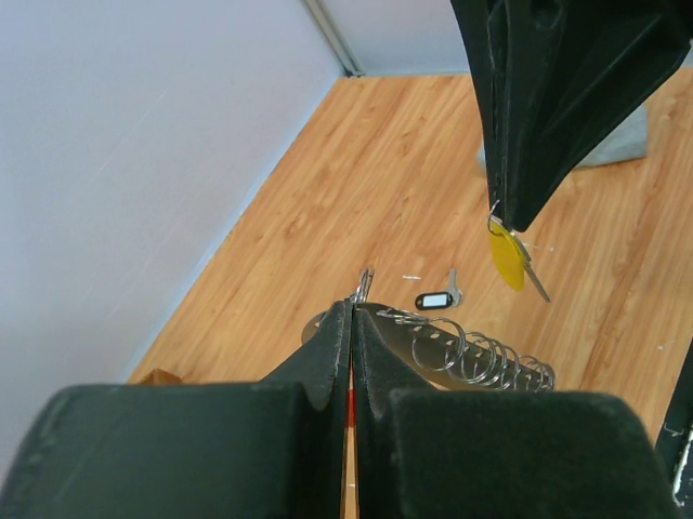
Input: Camera-wise, the surface at (250, 235) or the surface at (335, 356), which is closer?
Output: The surface at (335, 356)
Input: Camera-wise, the surface at (75, 468) or the surface at (567, 143), which is closer?
Output: The surface at (75, 468)
Input: Camera-wise, the surface at (628, 229) or the surface at (551, 133), which is closer?
Output: The surface at (551, 133)
Input: Range to the surface at (24, 109)? Write numbers in words.
Output: Fifty-six centimetres
Input: How far is the surface at (335, 356) away from the surface at (250, 235)? Write numbers in words.
Output: Seventy centimetres
